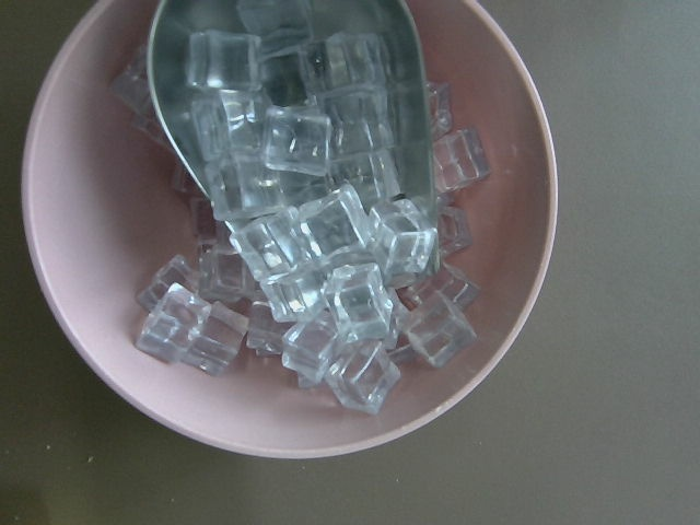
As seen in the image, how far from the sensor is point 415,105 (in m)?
0.19

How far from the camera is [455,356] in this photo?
0.22m

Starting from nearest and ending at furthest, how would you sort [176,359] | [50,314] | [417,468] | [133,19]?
[133,19], [176,359], [50,314], [417,468]

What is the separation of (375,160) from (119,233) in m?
0.12

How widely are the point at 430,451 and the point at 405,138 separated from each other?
195 mm

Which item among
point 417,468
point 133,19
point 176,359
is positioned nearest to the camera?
point 133,19

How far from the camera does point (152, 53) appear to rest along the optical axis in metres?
0.17

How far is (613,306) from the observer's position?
0.30 m

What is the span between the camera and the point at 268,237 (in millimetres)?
201

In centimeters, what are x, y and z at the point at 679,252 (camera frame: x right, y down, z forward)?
(19.9, -0.5, 30.6)

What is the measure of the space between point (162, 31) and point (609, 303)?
278 millimetres

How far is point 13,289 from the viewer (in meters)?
0.28

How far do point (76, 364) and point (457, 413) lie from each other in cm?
22.3

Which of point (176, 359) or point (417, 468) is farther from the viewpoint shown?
point (417, 468)

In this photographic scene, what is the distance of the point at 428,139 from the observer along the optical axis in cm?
19.4

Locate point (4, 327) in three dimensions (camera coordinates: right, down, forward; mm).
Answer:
(-193, 37, 281)

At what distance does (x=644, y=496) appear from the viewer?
12.46 inches

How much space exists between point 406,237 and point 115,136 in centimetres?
13.5

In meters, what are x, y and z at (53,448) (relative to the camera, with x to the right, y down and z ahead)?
(-0.170, 0.107, 0.287)

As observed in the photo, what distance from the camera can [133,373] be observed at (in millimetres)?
201

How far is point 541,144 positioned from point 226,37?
126mm

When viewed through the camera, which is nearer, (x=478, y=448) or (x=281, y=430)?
(x=281, y=430)

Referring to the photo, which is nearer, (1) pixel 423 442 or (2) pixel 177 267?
(2) pixel 177 267
